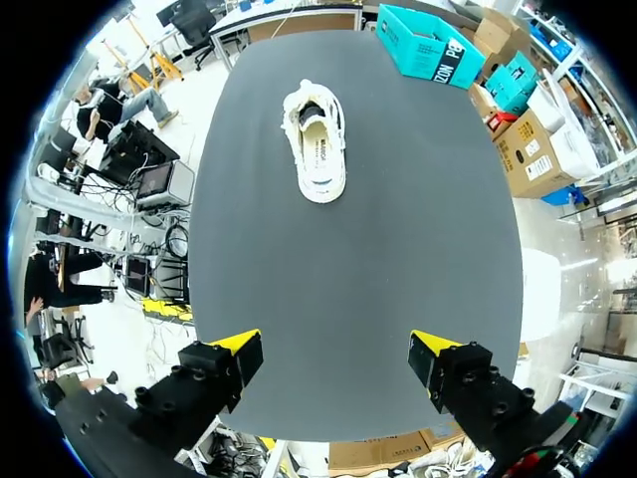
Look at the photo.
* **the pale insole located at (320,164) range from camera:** 32.4 centimeters
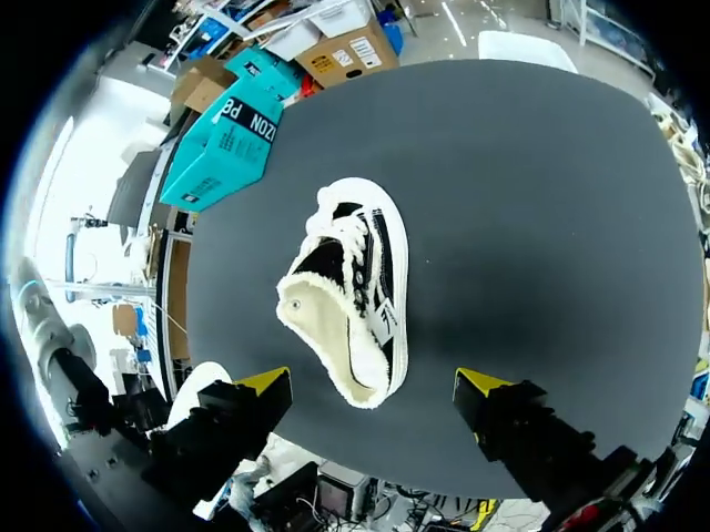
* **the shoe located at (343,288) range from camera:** 18.0 centimeters
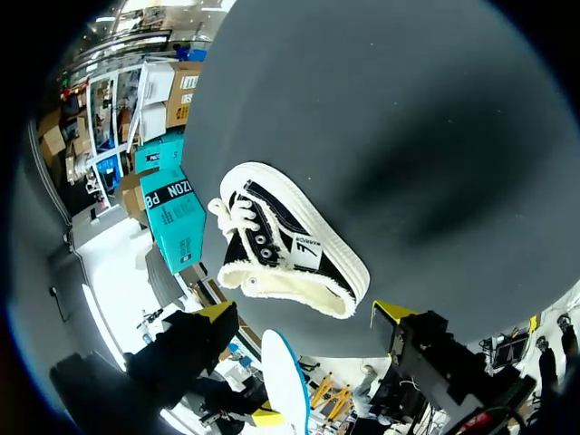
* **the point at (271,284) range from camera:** 24.2 centimeters
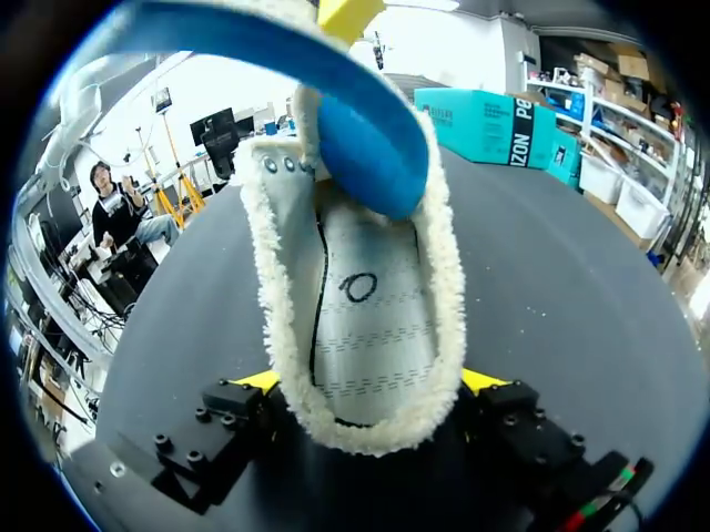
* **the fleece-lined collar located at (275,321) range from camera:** 7.2 centimeters
